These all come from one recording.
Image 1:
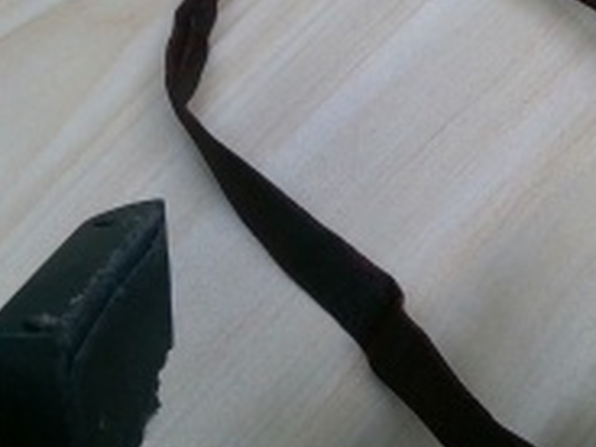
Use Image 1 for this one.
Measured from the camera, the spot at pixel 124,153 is 16.1 centimeters away.
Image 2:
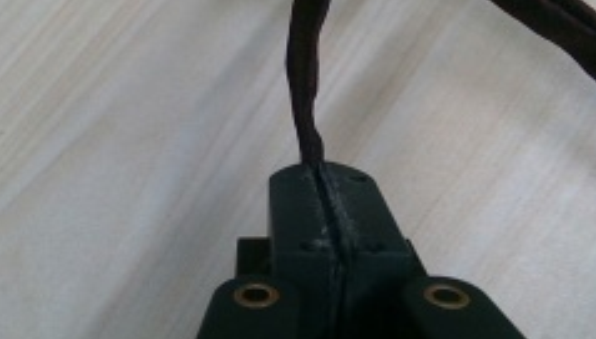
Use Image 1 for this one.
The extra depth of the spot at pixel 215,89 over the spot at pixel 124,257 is 8.3 centimeters.
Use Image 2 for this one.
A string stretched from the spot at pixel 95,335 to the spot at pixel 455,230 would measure 10.3 centimeters.
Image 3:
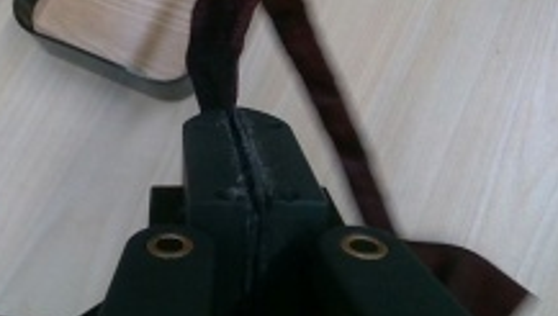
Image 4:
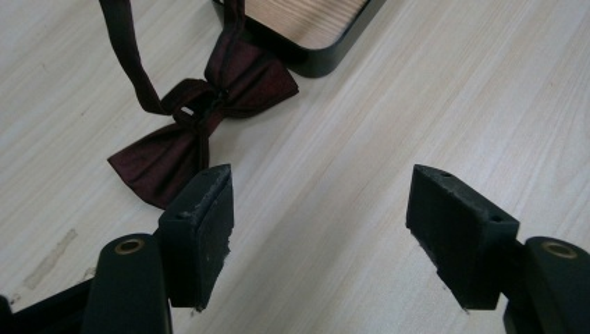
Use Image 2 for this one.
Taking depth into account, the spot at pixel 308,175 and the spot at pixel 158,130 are 5.8 centimeters apart.
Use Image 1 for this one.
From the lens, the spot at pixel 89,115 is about 16.5 centimeters away.
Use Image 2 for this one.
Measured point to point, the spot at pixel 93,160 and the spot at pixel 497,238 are 11.6 centimeters apart.
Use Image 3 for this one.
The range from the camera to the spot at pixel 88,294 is 25.2 centimeters.
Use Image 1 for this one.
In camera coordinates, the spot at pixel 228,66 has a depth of 16.8 centimeters.
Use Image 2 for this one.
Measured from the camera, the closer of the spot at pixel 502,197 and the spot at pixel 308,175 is the spot at pixel 308,175.
